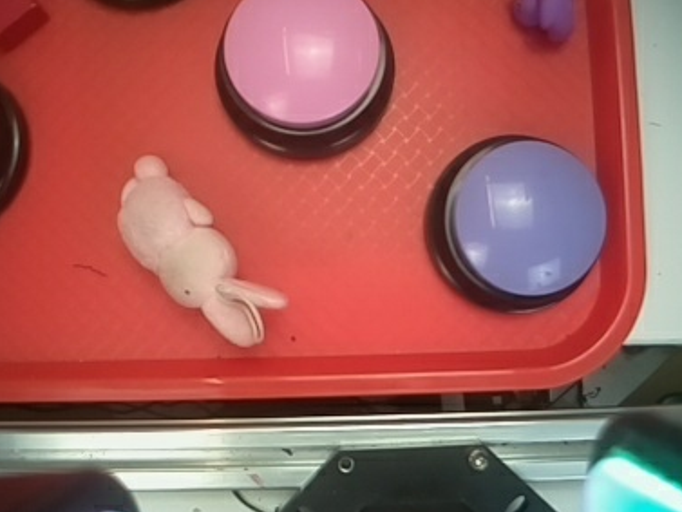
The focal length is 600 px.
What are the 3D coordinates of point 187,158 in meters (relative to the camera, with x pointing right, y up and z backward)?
(-0.075, 0.048, -0.297)

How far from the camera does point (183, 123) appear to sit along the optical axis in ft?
0.979

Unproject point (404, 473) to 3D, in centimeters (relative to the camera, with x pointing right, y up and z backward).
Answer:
(2.7, -9.5, -25.4)

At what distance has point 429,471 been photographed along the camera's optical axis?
25.4 centimetres

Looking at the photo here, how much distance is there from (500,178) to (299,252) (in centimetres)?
10.0

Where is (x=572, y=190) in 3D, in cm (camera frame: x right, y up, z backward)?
(10.3, 2.9, -26.2)

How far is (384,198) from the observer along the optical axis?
0.960ft

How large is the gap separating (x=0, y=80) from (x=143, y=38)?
0.076m

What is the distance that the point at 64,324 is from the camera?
291 mm

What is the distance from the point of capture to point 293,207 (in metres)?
0.293

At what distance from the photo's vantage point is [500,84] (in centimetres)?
29.7

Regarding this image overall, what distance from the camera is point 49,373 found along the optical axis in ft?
0.924

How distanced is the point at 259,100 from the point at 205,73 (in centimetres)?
5.3

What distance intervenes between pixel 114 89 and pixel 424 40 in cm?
15.5

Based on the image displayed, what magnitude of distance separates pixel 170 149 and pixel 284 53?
0.249 ft

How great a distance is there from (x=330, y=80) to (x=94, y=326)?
0.162 m

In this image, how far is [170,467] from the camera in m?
0.276

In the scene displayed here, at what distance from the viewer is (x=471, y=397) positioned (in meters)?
0.278
